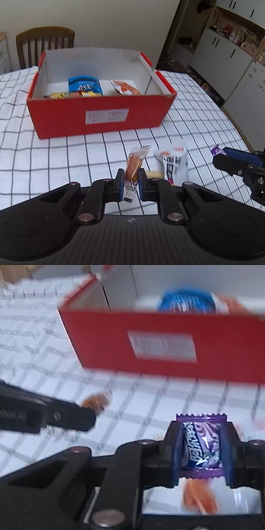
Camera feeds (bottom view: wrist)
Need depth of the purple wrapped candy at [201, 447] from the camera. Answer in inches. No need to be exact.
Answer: 5 in or so.
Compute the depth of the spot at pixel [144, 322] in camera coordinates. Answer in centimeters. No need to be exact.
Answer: It's 34 cm away.
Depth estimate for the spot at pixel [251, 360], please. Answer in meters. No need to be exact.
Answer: 0.32 m or so.
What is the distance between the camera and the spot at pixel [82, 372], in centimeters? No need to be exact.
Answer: Roughly 45 cm from the viewpoint.
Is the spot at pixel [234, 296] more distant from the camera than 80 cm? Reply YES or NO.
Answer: NO.
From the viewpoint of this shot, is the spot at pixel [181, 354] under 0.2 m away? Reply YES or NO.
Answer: NO.
